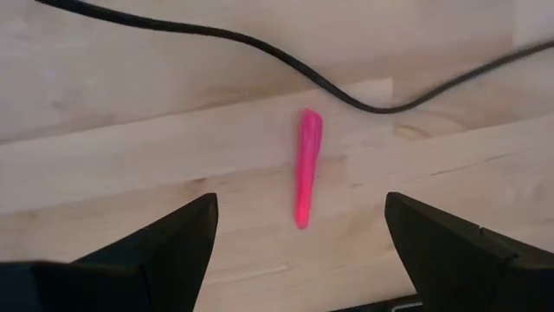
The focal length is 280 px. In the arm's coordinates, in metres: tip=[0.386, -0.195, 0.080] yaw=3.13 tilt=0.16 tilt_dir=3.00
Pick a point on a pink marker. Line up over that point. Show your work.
Pink marker: pixel (308, 165)
Where the gripper would land: (274, 141)
Gap right in the image: about 0.022 m
Gap up in the image: about -0.015 m
Image right, in the arm's axes = (cos(yaw), sin(yaw)) = (cos(3.13), sin(3.13)) = (-1.000, 0.012)
Image up, in the arm's axes = (-sin(yaw), cos(yaw)) = (-0.012, -1.000)
Move = gap right * image right + gap up * image up = 0.022 * (-1.000, 0.012) + (-0.015) * (-0.012, -1.000) = (-0.022, 0.015) m
Goal = tip + move = (0.386, -0.195) + (-0.022, 0.015) = (0.364, -0.180) m
Length of the move = sqrt((-0.022)^2 + 0.015^2) = 0.027 m
Lined up before moving (within 0.02 m)? 0.027 >= 0.02, so no
